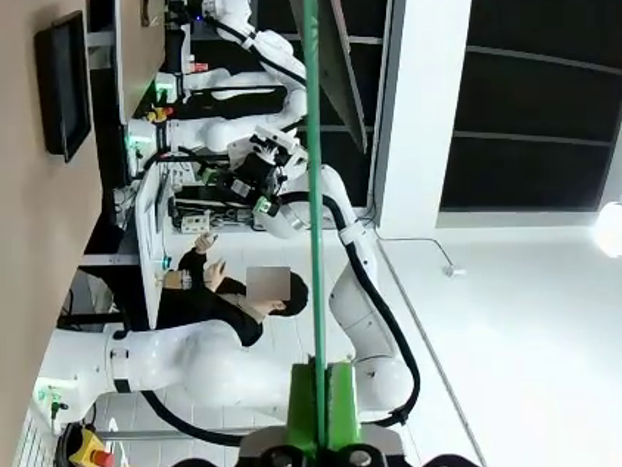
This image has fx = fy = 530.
Depth comparison between pixel (504,15) and pixel (437,234): which is farther?
Pixel (437,234).
How much distance separates the camera from pixel (59,36)? A rough figure will do.
Around 63 cm.
Okay, pixel (75,102) versus pixel (134,416): which one's closer to the camera?
Pixel (75,102).
Find the distance between pixel (186,308) and the camera. A rough figure will do.
Around 244 cm.
For this image, determine the depth of pixel (126,108). A rough figure will do.
Around 180 cm.
Estimate, in the real 3D scene, the distance from pixel (186,308) to pixel (134,416). A rough figure will do.
Around 103 cm.
